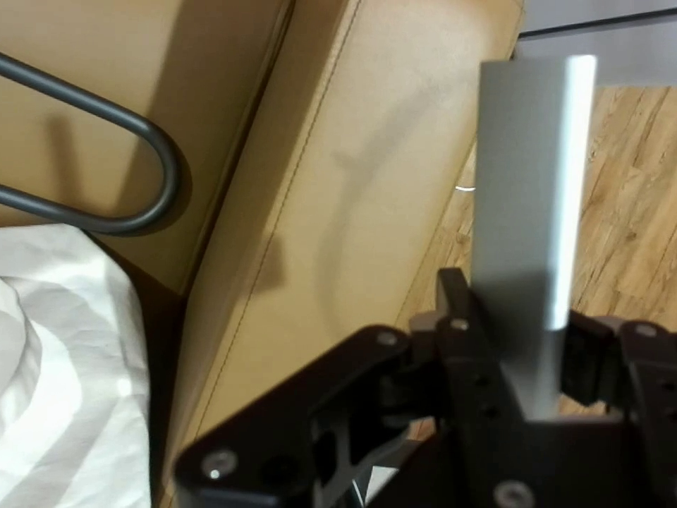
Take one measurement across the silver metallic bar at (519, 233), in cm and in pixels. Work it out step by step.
Actual span ~ 2.7 cm
Edge pixels: (473, 229), (575, 239)
Apparent span = sqrt((575 - 473)**2 + (239 - 229)**2) = 102 px
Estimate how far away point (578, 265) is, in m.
1.268
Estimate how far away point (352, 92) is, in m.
0.278
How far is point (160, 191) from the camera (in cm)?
47.4
